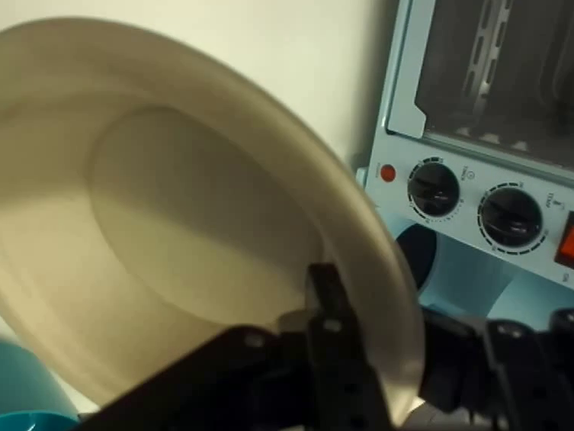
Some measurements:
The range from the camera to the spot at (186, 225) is 7.4 in.
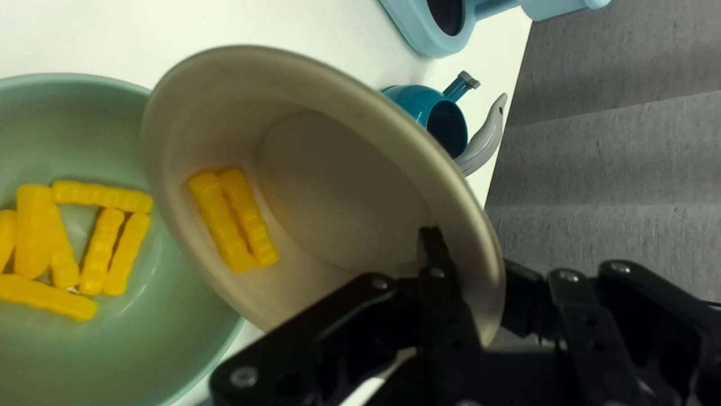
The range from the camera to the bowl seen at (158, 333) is 10.0 in.
